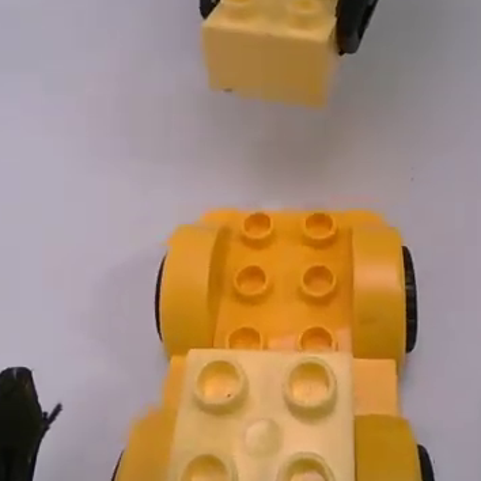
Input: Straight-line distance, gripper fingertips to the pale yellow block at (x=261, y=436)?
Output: 0.009 metres
